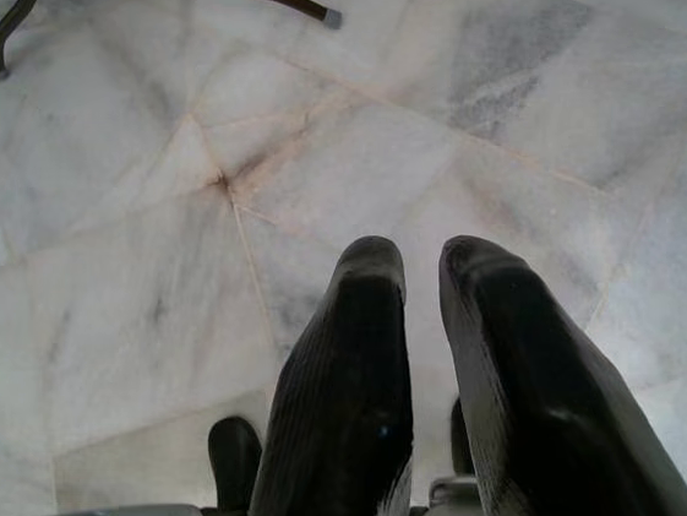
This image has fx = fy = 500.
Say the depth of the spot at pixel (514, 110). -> 27.9 inches
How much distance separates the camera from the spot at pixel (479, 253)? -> 3.2 inches
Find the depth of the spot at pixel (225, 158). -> 31.7 inches
